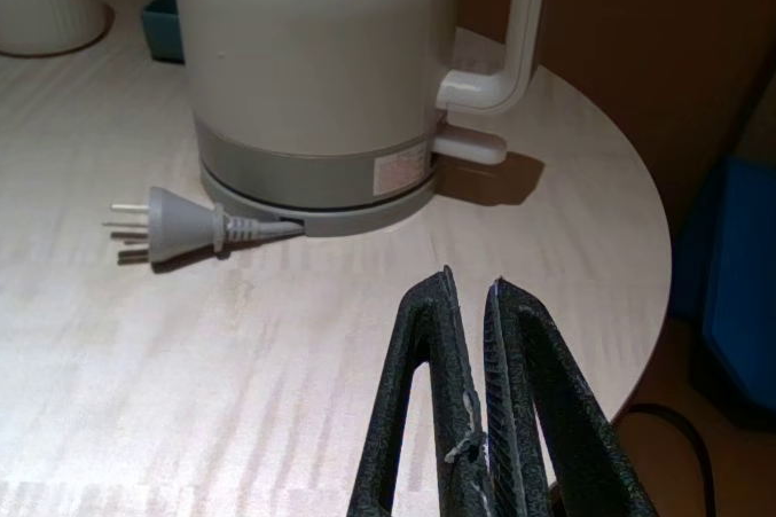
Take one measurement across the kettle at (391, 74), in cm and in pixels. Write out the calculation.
True size ≈ 16.8 cm
Edges: (188, 74), (531, 74)
Size in pixels = 531 - 188 = 343 px
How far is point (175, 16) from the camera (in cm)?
50.2
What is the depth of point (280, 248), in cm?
38.3
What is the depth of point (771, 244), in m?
0.69
